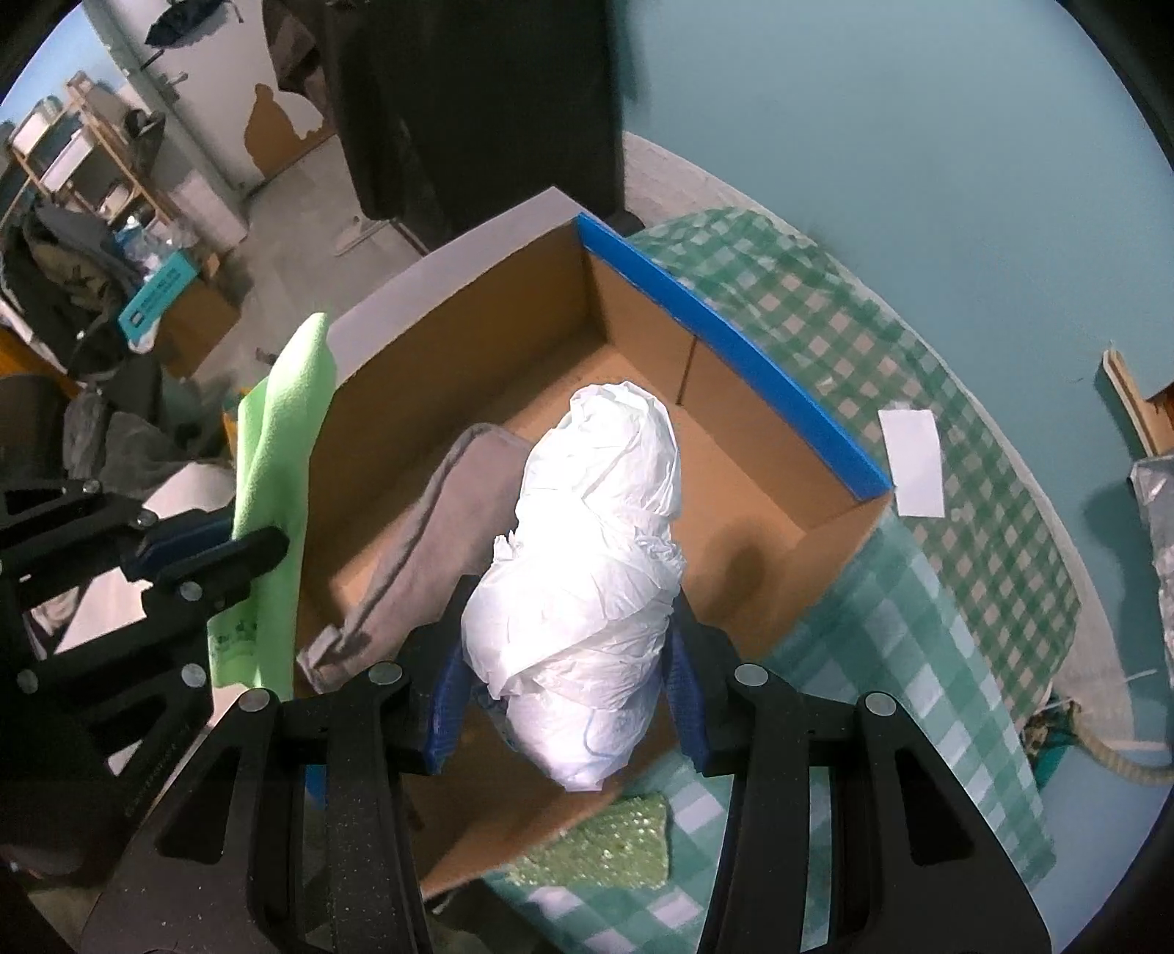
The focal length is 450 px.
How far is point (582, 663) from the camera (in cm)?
8.2
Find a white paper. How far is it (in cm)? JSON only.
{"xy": [910, 432], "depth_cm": 59.1}
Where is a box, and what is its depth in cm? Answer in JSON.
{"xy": [540, 306], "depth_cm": 27.3}
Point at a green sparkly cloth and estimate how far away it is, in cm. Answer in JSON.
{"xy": [621, 846], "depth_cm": 21.0}
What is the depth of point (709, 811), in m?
0.22
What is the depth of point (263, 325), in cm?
130.5
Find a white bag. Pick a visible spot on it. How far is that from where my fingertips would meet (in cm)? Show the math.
Where the fingertips would meet: at (572, 599), depth ≈ 12.9 cm
White bag: at (564, 624), depth ≈ 8.2 cm
Ahead = object depth - fingertip depth = 8.2 - 12.9 = -4.7 cm
Right of the fingertips ≈ -0.2 cm
Down from the fingertips ≈ -0.9 cm
Total distance = sqrt(ahead^2 + right^2 + down^2) = sqrt((-4.7)^2 + (-0.2)^2 + (-0.9)^2) = 4.8 cm
